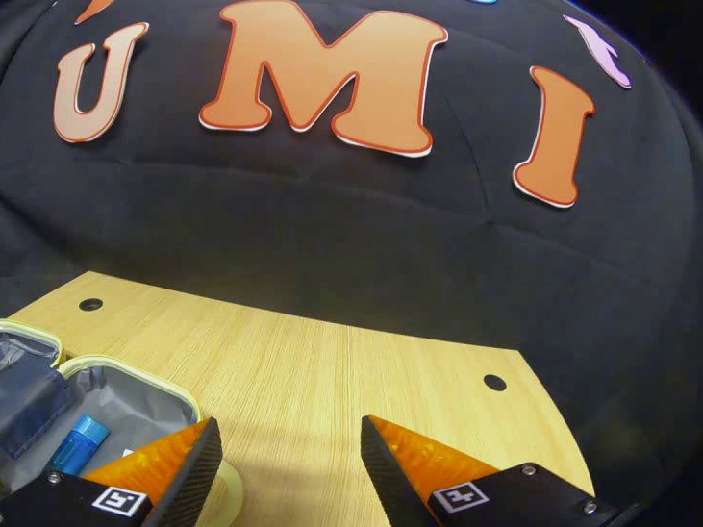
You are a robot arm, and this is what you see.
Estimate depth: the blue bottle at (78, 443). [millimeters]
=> 172mm
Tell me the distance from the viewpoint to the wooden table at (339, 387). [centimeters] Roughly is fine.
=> 44cm
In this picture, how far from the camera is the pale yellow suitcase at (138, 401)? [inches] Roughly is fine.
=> 11in
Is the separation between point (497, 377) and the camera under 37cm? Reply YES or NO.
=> NO
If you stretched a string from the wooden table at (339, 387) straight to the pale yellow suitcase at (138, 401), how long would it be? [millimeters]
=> 291mm
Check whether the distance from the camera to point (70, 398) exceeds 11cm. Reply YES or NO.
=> YES
